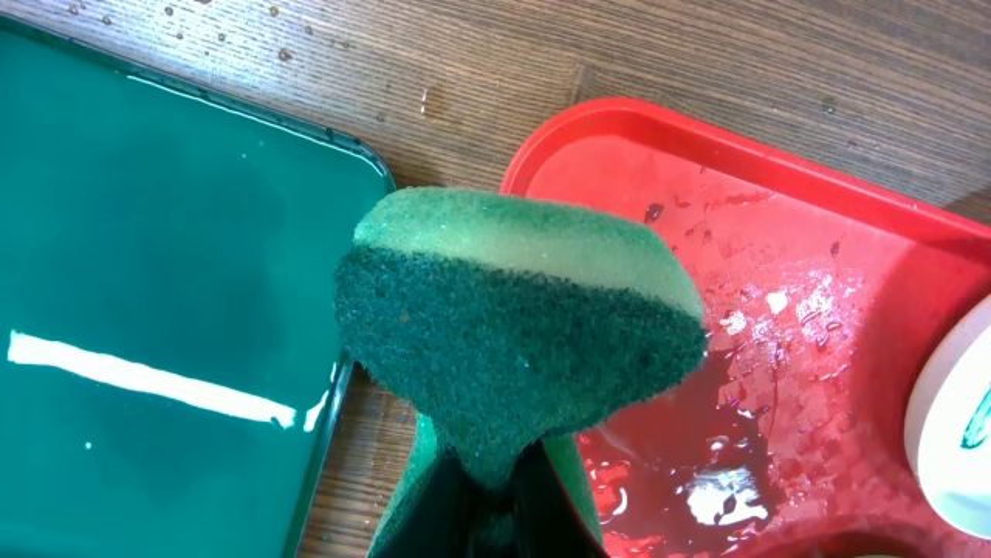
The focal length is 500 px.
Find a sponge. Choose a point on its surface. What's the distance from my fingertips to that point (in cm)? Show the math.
Where the fingertips would meet: at (493, 458), depth ≈ 9.5 cm
Sponge: at (521, 304), depth ≈ 6.9 cm
Forward = object depth - fingertip depth = 6.9 - 9.5 = -2.6 cm
Right of the fingertips ≈ 0.4 cm
Down from the fingertips ≈ -3.0 cm
Distance = sqrt(forward^2 + right^2 + down^2) = sqrt((-2.6)^2 + 0.4^2 + (-3.0)^2) = 4.0 cm
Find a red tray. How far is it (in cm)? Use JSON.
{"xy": [745, 467], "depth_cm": 27.3}
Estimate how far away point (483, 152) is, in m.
0.217
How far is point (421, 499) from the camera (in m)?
0.068
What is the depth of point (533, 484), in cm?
7.2
